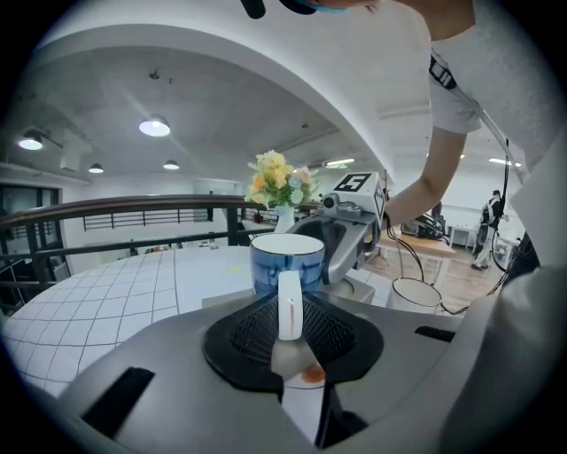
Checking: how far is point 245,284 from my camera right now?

I'd say 12 inches.

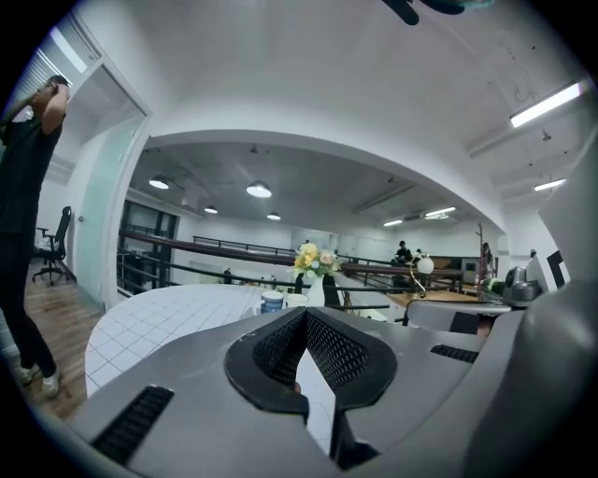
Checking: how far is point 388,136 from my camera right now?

I'd say 50 inches.

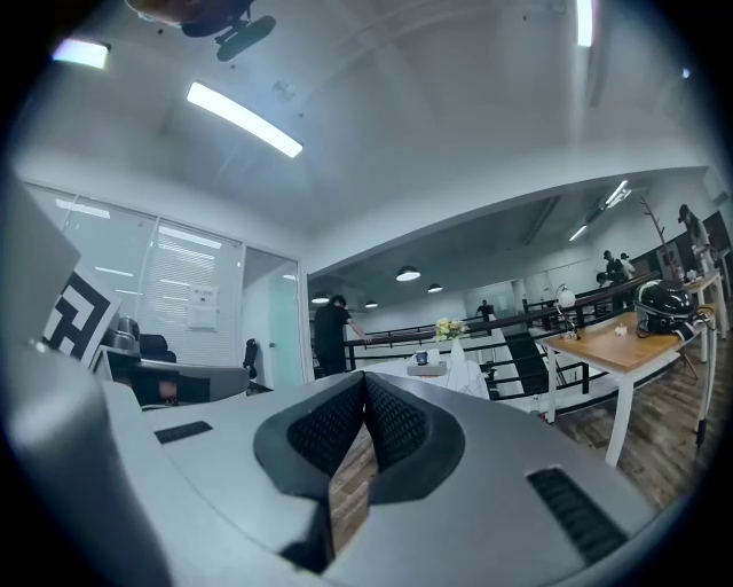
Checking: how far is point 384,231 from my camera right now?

I'd say 83 inches.

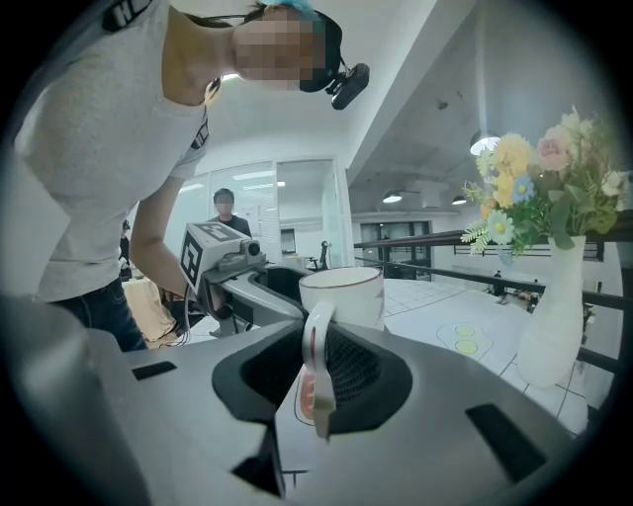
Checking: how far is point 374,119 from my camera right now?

I'd say 42 inches.

